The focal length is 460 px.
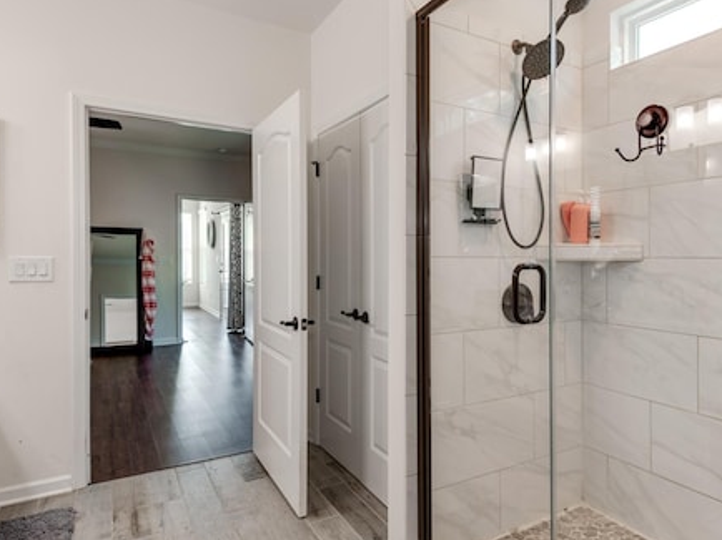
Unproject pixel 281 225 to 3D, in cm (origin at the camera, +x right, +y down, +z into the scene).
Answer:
(-40, -23, 240)

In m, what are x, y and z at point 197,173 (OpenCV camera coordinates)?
(-2.19, -1.28, 6.34)

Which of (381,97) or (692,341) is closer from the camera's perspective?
(692,341)

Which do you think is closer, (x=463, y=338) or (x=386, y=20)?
(x=463, y=338)

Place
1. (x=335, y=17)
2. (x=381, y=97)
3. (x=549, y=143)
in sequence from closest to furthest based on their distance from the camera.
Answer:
1. (x=549, y=143)
2. (x=381, y=97)
3. (x=335, y=17)

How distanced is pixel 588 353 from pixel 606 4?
155cm

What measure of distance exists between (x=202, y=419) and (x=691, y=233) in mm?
3281

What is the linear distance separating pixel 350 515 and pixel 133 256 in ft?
16.5

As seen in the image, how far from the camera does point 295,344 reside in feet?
7.26

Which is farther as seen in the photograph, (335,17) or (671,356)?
(335,17)

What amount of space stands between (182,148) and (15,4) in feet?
12.2

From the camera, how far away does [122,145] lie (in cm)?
581

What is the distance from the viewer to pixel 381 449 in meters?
2.33

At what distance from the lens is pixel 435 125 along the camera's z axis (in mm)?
1709

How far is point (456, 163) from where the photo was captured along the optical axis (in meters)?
1.74

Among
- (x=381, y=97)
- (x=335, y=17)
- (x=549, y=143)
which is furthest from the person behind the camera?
(x=335, y=17)

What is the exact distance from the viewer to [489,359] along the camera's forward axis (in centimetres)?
180

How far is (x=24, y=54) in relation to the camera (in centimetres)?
239

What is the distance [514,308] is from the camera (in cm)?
180

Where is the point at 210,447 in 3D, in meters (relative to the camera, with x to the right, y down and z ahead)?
(-0.95, 1.14, 2.97)

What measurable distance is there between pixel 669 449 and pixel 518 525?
69cm

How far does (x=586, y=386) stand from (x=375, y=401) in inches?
40.2

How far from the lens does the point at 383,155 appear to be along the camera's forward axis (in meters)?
2.30
